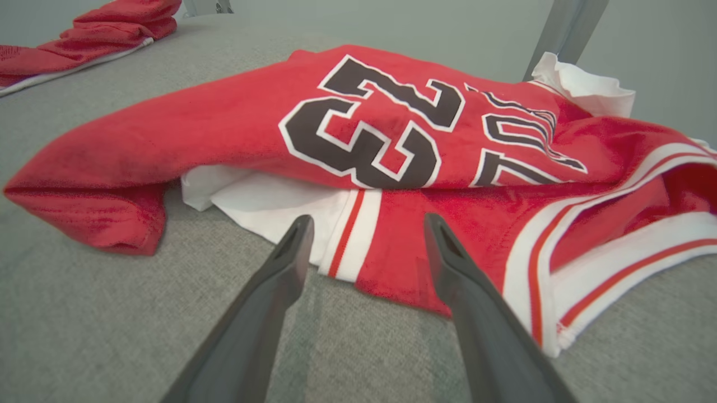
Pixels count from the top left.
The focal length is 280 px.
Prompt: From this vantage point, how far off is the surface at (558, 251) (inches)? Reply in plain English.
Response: Maybe 4.6 inches.

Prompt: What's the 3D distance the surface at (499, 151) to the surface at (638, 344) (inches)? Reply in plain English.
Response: My estimate is 3.9 inches.

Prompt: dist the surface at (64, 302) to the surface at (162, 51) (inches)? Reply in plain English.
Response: Straight line: 12.0 inches.

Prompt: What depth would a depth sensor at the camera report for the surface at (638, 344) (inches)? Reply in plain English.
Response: Somewhere near 4.1 inches.

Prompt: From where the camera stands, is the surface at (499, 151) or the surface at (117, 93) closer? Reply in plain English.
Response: The surface at (499, 151), I think.

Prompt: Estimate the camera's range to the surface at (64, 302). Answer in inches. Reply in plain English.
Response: Roughly 4.9 inches.

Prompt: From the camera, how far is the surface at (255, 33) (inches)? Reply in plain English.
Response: It's about 13.5 inches away.

